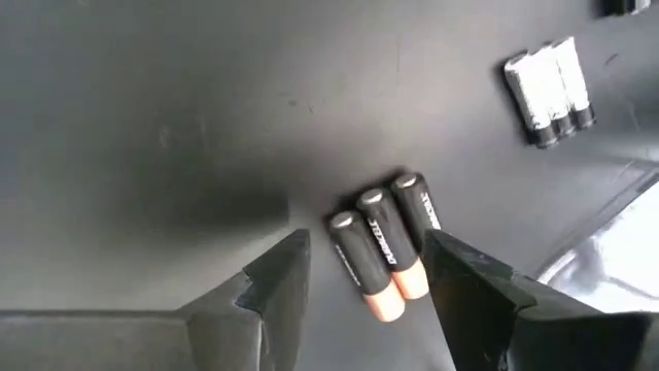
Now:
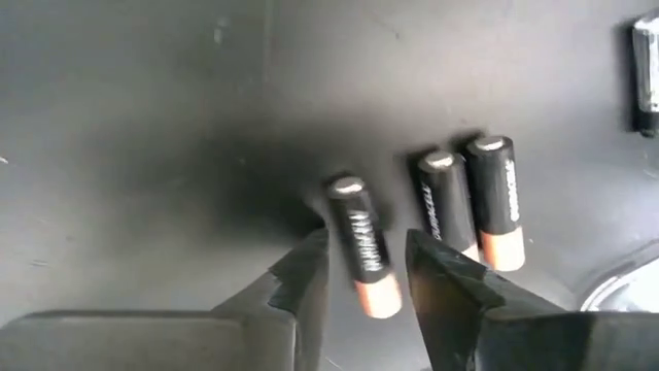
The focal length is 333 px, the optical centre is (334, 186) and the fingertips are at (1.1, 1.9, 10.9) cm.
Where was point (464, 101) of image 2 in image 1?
[378, 150]
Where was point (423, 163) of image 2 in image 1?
[359, 202]
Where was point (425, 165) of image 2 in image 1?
[361, 204]
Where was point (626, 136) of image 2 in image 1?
[525, 149]
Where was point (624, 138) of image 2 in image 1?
[524, 152]
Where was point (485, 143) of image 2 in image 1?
[403, 181]
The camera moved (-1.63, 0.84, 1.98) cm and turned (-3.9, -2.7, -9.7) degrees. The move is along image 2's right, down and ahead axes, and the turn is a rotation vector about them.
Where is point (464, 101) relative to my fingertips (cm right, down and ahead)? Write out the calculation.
Same point in image 1: (378, 150)
Lens distortion: small
Without the rotation = (378, 150) rotated by (3.9, 2.7, 9.7) degrees = (402, 136)
Shift in x = 402 - 464 = -62 px
Pixels from centre = 402 - 334 = 68 px
Depth = (focal length * move right - pixels from centre * move ahead) / shift = (333 * (-1.63) - 68 * 1.98) / (-62) = (-542.79 - 134.64) / (-62) = -677.43 / (-62) = 10.9 cm
Right of the camera = (x - centre x) * depth / focal length = (464 - 334) * 10.9 / 333 = 4.3 cm
Down from the camera = (y - centre y) * depth / focal length = (101 - 186) * 10.9 / 333 = -2.8 cm
From the fingertips = (right, down, depth) - fingertips = (4.3, -2.8, 10.9) - (1.1, 1.9, 10.9) = (3.2, -4.7, 0.0) cm
Between the fingers? no
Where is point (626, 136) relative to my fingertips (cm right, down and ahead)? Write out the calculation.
Same point in image 1: (525, 149)
Lens distortion: small
Without the rotation = (525, 149) rotated by (3.9, 2.7, 9.7) degrees = (553, 160)
Shift in x = 553 - 626 = -73 px
Pixels from centre = 553 - 334 = 219 px
Depth = (focal length * move right - pixels from centre * move ahead) / shift = (333 * (-1.63) - 219 * 1.98) / (-73) = (-542.79 - 433.62) / (-73) = -976.41 / (-73) = 13.4 cm
Right of the camera ≈ 11.9 cm
Down from the camera ≈ -2.0 cm
From the fingertips = (right, down, depth) - fingertips = (11.9, -2.0, 13.4) - (1.1, 1.9, 10.9) = (10.8, -3.9, 2.5) cm
Between the fingers? no
